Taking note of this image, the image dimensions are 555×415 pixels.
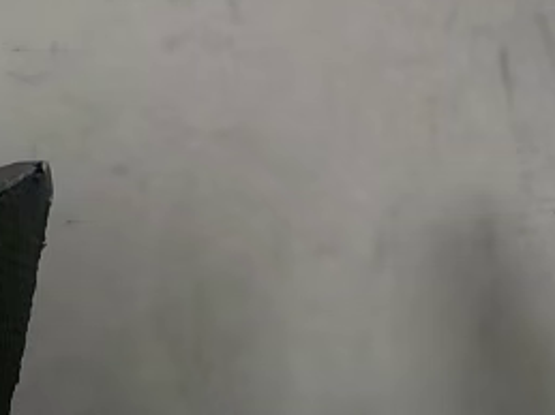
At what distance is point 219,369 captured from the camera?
11.9 cm

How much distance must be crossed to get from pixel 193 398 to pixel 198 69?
0.059 m

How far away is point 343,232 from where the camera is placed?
0.132 m

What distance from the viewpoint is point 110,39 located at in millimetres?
149

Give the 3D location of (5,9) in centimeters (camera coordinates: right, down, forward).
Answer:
(-5.0, -3.6, 15.0)

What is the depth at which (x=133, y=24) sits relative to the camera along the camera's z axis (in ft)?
0.496

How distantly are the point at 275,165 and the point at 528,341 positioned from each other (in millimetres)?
46

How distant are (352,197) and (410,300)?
19mm

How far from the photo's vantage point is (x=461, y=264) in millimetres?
131

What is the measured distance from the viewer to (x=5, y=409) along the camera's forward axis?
3.29 inches

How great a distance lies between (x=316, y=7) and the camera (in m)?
0.157

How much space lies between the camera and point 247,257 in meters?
0.129

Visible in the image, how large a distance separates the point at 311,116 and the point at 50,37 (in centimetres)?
4.9

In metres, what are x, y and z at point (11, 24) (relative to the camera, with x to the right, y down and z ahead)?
(-0.048, -0.033, 0.149)

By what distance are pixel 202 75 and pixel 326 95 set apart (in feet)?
0.072

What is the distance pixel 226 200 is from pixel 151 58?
0.105 ft

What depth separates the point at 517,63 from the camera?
5.98 inches

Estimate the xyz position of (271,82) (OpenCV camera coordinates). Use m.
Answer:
(-0.001, -0.022, 0.147)
